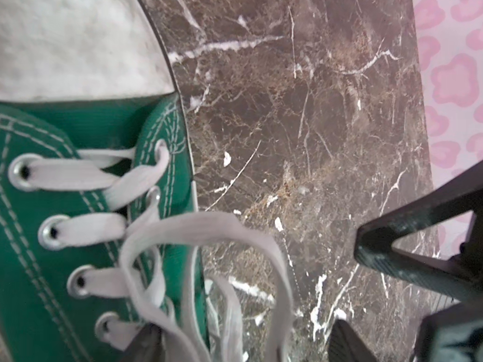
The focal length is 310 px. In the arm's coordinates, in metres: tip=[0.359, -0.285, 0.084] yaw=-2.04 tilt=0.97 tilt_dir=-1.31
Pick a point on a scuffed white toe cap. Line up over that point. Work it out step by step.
Scuffed white toe cap: pixel (57, 37)
Where the gripper would land: (192, 319)
Offset right in the image ≈ -0.046 m
Offset up in the image ≈ 0.083 m
Image right, in the arm's axes = (cos(yaw), sin(yaw)) = (cos(-2.04), sin(-2.04)) = (-0.452, -0.892)
Image up, in the arm's axes = (-sin(yaw), cos(yaw)) = (0.892, -0.452)
Move = offset right * image right + offset up * image up = -0.046 * (-0.452, -0.892) + 0.083 * (0.892, -0.452) = (0.095, 0.004) m
New position = tip + move = (0.359, -0.285) + (0.095, 0.004) = (0.454, -0.281) m
Length of the move = sqrt(0.095^2 + 0.004^2) = 0.095 m
Lined up before the move (within 0.02 m)? 0.095 >= 0.02, so no
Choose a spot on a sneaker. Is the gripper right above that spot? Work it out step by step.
Sneaker: pixel (45, 141)
Where the gripper would land: (192, 319)
Offset right in the image ≈ -0.046 m
Offset up in the image ≈ 0.054 m
Image right, in the arm's axes = (cos(yaw), sin(yaw)) = (cos(-2.04), sin(-2.04)) = (-0.452, -0.892)
Image up, in the arm's axes = (-sin(yaw), cos(yaw)) = (0.892, -0.452)
Move = offset right * image right + offset up * image up = -0.046 * (-0.452, -0.892) + 0.054 * (0.892, -0.452) = (0.069, 0.017) m
New position = tip + move = (0.359, -0.285) + (0.069, 0.017) = (0.428, -0.268) m
Length of the move = sqrt(0.069^2 + 0.017^2) = 0.071 m
Lined up (within 0.02 m)? 0.071 >= 0.02, so no
